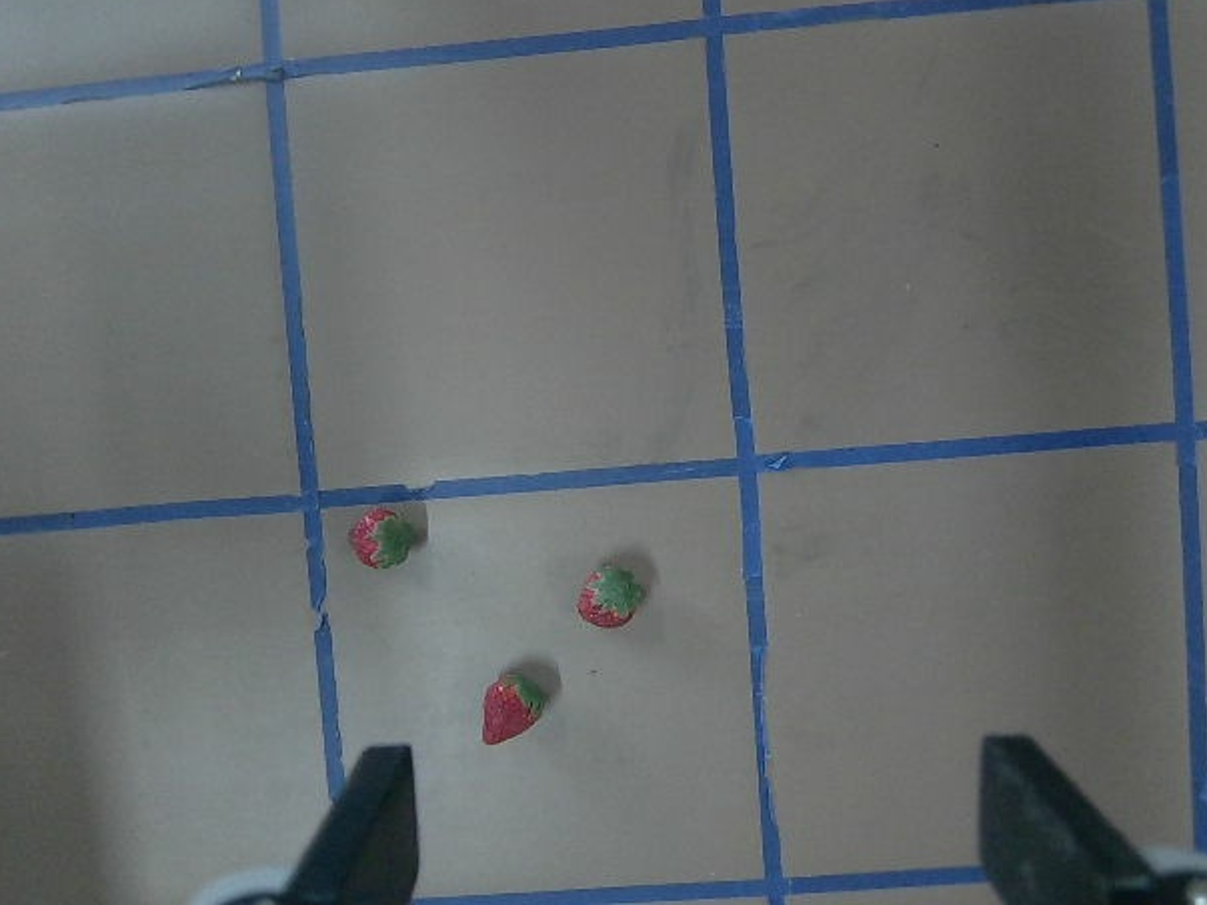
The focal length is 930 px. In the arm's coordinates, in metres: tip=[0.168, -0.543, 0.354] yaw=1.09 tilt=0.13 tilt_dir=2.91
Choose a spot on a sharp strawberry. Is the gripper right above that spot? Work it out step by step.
Sharp strawberry: at (381, 539)
Where the gripper would land: (672, 543)
Gap right in the image ≈ -0.155 m
Gap up in the image ≈ 0.008 m
Image right, in the arm's axes = (cos(yaw), sin(yaw)) = (cos(1.09), sin(1.09)) = (0.462, 0.887)
Image up, in the arm's axes = (-sin(yaw), cos(yaw)) = (-0.887, 0.462)
Move = gap right * image right + gap up * image up = -0.155 * (0.462, 0.887) + 0.008 * (-0.887, 0.462) = (-0.079, -0.134) m
Goal = tip + move = (0.168, -0.543) + (-0.079, -0.134) = (0.089, -0.677) m
Length of the move = sqrt((-0.079)^2 + (-0.134)^2) = 0.156 m
Lined up (within 0.02 m)? 0.156 >= 0.02, so no
